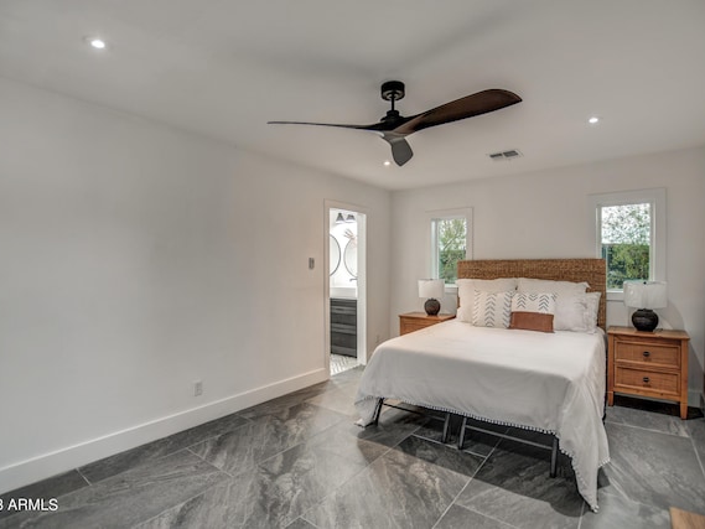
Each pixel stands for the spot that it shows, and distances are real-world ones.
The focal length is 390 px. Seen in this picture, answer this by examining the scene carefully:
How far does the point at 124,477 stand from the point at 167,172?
2.23m

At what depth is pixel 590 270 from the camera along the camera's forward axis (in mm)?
4162

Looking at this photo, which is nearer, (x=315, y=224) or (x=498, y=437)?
(x=498, y=437)

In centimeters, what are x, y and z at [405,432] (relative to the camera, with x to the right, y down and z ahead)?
(44, 138, 315)

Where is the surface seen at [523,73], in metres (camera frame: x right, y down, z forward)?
(1.03, -1.15, 2.31)

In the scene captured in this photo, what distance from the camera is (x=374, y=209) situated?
5461 mm

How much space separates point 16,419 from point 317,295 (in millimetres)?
2731

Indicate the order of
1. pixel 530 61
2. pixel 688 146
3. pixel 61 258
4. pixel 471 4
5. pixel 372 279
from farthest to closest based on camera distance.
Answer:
pixel 372 279
pixel 688 146
pixel 61 258
pixel 530 61
pixel 471 4

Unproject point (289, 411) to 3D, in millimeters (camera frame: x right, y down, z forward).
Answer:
(-585, 1377, 3639)

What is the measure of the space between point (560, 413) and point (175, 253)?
10.00ft

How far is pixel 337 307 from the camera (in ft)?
19.4

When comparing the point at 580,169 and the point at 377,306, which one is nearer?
the point at 580,169

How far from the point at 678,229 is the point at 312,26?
397 cm

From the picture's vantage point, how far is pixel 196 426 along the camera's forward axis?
3340 mm

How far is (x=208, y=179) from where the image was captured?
11.4ft

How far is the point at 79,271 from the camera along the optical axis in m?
2.75

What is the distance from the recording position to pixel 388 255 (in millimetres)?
5774

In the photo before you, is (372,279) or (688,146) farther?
(372,279)

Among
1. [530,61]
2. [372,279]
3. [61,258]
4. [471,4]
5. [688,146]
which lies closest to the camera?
[471,4]

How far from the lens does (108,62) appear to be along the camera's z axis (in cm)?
226

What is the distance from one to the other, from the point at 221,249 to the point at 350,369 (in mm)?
2457

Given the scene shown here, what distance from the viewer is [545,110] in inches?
111

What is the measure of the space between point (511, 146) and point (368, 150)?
53.9 inches
